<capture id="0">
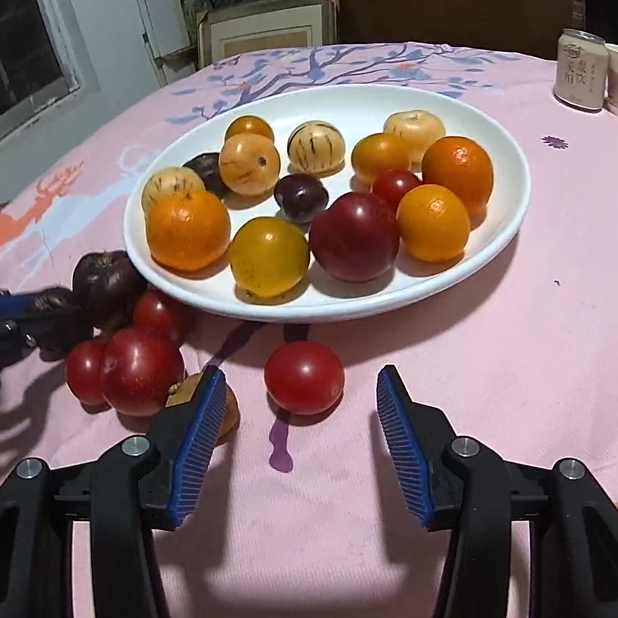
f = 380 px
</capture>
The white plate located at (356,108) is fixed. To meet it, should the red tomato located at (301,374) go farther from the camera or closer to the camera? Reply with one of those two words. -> Farther.
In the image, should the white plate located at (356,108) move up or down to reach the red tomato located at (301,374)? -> Down.
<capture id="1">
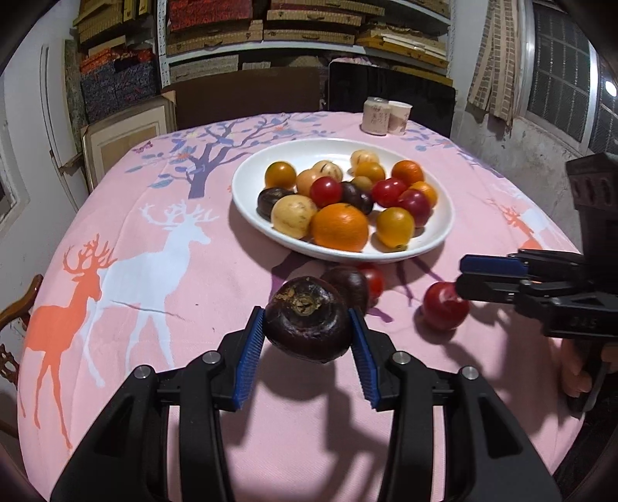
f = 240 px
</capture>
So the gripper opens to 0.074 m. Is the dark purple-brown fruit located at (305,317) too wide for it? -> No.
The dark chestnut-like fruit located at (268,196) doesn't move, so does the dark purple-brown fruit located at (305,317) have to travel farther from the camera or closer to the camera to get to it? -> Farther.
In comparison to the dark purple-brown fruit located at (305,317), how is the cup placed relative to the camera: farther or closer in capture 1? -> Farther.
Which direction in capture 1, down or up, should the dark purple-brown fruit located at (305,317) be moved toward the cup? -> Up.
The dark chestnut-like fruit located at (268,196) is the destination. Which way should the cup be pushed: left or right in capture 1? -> Left.
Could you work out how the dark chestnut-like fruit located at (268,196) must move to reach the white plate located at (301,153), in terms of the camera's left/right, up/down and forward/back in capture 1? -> Right 0.030 m, up 0.091 m and forward 0.102 m.
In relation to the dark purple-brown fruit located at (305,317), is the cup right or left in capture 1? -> Right.
